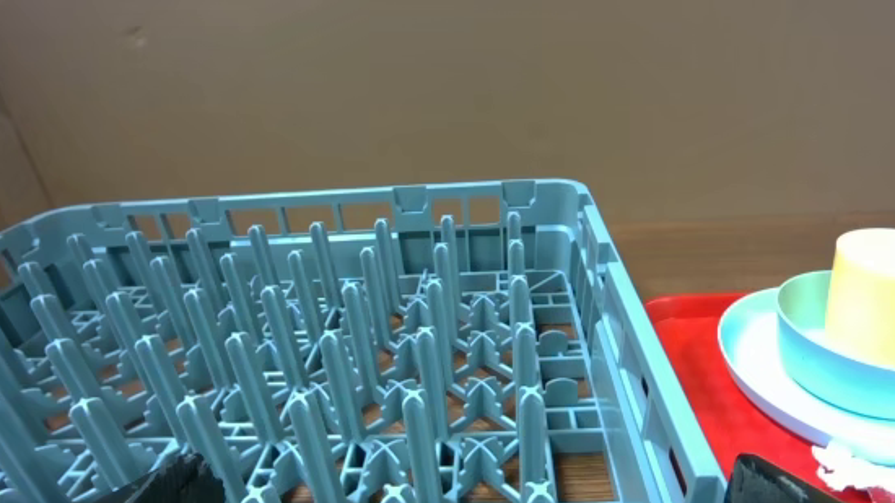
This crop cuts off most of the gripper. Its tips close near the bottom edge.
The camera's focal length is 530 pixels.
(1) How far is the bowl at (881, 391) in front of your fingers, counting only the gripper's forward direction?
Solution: About 6.9 inches along the axis.
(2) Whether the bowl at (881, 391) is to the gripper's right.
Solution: yep
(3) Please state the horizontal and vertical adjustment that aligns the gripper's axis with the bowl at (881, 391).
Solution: The gripper should go 9.2 inches to the right and 4.3 inches down.
